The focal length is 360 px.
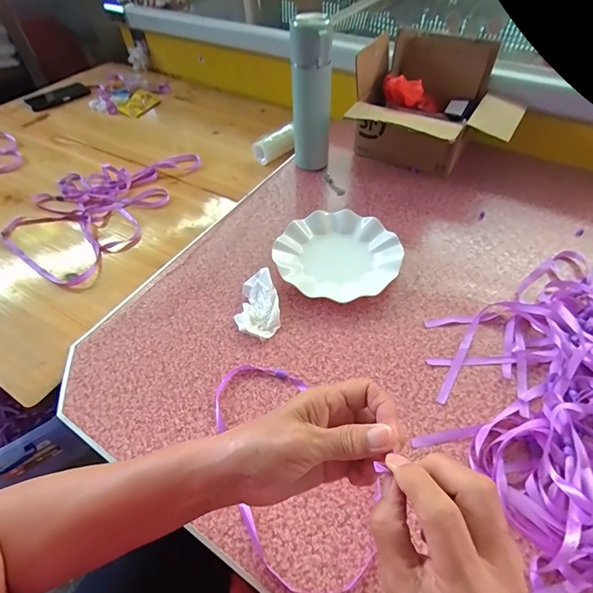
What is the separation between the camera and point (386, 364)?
0.44m

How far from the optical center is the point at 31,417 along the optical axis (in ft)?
3.47

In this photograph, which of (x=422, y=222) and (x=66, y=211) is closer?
(x=422, y=222)

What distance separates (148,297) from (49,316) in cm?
18.0

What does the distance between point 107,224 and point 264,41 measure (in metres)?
0.69

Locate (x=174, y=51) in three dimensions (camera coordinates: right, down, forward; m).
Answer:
(-0.326, -0.656, 0.961)

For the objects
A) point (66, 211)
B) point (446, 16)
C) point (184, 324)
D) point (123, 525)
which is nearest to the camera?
point (123, 525)

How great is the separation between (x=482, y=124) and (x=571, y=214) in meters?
0.21

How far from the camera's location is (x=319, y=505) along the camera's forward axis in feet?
1.16

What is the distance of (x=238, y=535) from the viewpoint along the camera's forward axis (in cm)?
33.7

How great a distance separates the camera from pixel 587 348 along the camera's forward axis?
0.42 m

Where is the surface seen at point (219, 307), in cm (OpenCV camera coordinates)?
(-10.8, 1.6, 50.7)

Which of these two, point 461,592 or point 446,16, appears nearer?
point 461,592

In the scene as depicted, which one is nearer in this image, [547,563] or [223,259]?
[547,563]

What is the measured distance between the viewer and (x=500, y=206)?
0.62 metres

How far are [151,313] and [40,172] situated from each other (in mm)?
549

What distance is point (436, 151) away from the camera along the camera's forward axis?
61.5 centimetres

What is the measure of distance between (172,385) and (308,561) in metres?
0.24

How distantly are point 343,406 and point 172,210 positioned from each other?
58.1cm

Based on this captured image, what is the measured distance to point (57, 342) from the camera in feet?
1.70

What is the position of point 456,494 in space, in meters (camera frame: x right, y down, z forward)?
(0.093, 0.115, 0.209)

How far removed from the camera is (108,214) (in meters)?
0.68

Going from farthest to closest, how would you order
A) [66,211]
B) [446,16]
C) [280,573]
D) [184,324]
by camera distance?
1. [446,16]
2. [66,211]
3. [184,324]
4. [280,573]
